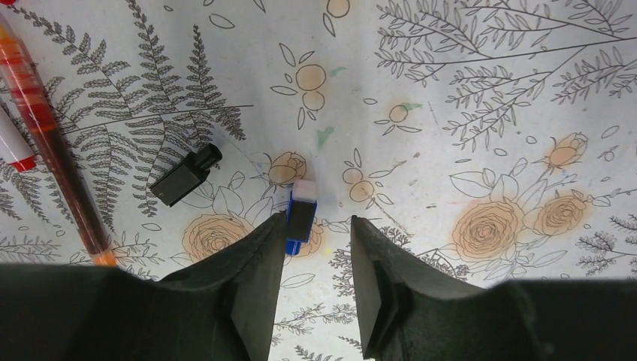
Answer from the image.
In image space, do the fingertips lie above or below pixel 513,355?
The fingertips appear above pixel 513,355 in the photo.

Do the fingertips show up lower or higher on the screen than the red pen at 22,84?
The fingertips are lower in the photo.

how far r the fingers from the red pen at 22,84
Distance from the claw tips to the red pen at 22,84 is estimated at 13.0 cm.

